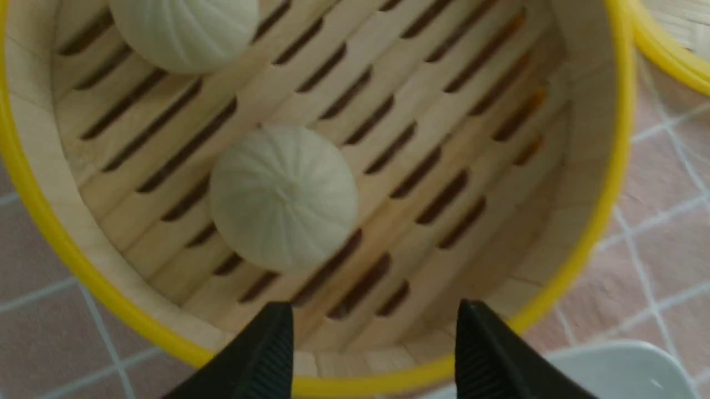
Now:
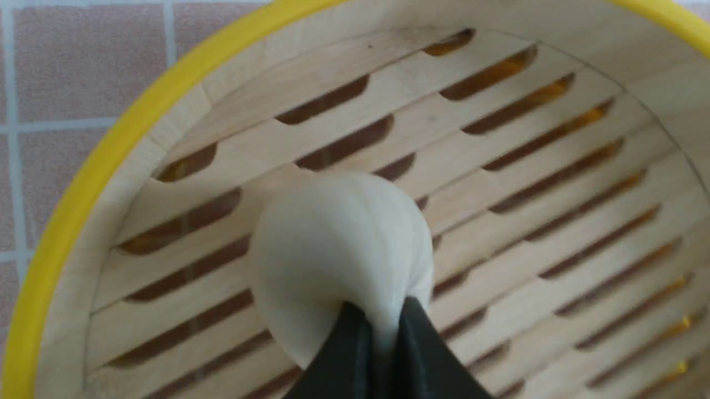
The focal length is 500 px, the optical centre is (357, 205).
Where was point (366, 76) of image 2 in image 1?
out of view
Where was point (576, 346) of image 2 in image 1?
[427, 60]
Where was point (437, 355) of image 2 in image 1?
on the gripper
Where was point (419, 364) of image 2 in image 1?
on the gripper
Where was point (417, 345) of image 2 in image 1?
on the gripper
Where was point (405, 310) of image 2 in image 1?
on the gripper
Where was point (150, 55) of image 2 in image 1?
out of view
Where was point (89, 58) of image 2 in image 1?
out of view
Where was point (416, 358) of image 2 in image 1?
on the gripper
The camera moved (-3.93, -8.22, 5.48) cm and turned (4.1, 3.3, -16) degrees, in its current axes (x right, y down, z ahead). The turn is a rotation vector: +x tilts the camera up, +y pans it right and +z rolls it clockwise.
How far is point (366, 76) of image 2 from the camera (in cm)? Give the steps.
In image 1: out of view, so can't triangulate
Depth ≈ 14.6 cm
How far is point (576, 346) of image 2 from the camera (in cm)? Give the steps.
In image 1: (427, 60)
Lens distortion: small
Corrected for the turn = (427, 60) rotated by (-4.1, -3.3, 16) degrees = (429, 119)
Shift in y = 119 - 346 = -227 px
Pixels from centre = 119 - 205 = -86 px
Depth = (focal length × move down - pixels from centre × move ahead) / shift = (500 × (-8.22) - (-86) × 5.48) / (-227) = (-4110 - (-471.28)) / (-227) = -3638.72 / (-227) = 16.0 cm
